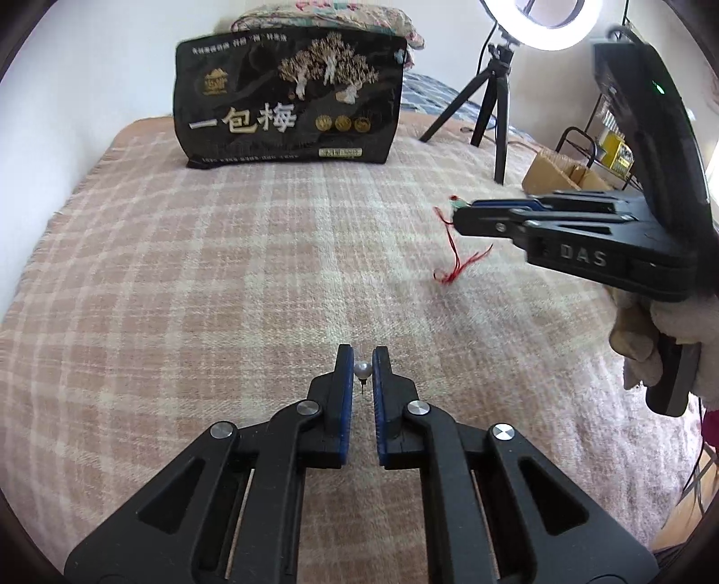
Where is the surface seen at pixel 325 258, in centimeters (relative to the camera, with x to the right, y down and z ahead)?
(-2.4, -1.7, 18.7)

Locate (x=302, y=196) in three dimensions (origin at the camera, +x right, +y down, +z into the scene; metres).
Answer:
(-0.049, -0.074, 0.226)

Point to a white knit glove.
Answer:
(674, 324)

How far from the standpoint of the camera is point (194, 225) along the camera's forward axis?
189mm

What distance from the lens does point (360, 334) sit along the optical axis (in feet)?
0.506

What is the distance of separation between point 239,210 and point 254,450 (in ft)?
0.625

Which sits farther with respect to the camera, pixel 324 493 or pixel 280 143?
pixel 280 143

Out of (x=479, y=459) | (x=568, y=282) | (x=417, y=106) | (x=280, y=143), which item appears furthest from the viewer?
(x=417, y=106)

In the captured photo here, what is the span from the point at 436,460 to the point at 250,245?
17.4cm

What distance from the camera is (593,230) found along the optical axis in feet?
0.288

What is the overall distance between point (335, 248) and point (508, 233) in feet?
0.377

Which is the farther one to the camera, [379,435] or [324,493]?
[324,493]

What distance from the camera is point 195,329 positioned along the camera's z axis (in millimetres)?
137

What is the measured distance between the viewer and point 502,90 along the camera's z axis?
0.875 ft

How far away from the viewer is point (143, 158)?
0.833ft

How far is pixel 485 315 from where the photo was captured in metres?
0.175

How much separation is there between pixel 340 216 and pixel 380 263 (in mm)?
56

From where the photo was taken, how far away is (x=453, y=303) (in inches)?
7.00
